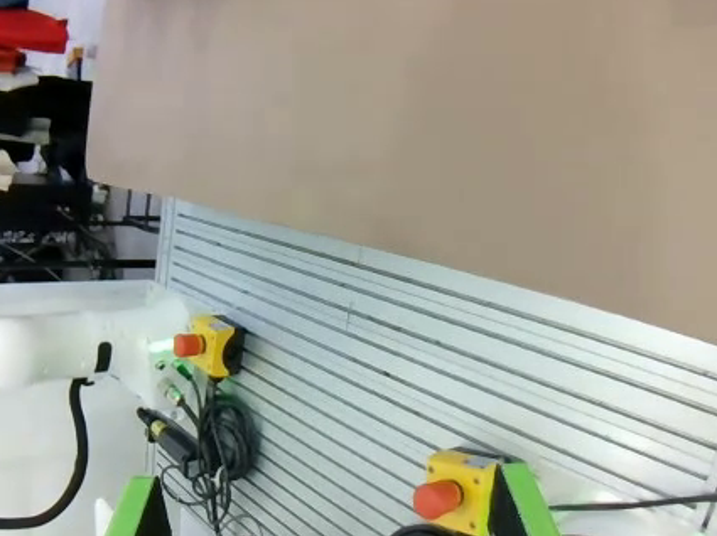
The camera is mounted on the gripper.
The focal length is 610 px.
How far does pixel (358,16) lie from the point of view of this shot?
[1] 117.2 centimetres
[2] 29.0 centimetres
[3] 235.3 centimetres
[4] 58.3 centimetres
[4] 58.3 centimetres
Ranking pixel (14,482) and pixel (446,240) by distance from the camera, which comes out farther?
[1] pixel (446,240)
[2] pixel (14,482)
[2] pixel (14,482)
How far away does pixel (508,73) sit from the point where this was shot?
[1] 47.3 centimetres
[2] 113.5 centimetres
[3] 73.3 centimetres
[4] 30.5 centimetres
[1] 47.3 centimetres
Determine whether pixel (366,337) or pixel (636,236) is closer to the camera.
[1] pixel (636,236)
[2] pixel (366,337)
[1] pixel (636,236)
